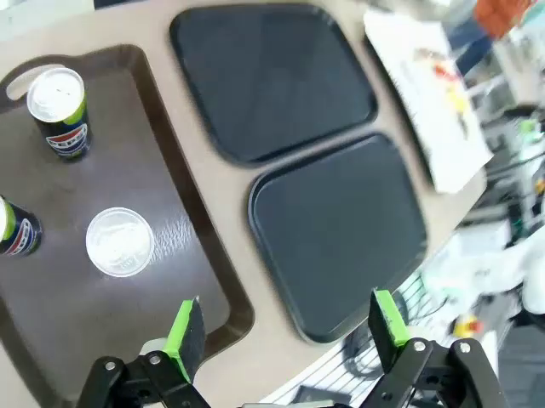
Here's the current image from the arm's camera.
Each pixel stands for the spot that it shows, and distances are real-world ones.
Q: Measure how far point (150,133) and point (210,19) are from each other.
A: ~21.4 centimeters
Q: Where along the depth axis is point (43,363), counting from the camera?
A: ~24.3 centimeters
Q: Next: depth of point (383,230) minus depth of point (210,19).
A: ~10.9 centimeters
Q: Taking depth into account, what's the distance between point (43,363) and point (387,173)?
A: ~59.7 centimeters
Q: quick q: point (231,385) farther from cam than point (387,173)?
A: No
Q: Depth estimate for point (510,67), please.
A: ~151.5 centimeters
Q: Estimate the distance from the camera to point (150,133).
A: ~34.5 centimeters
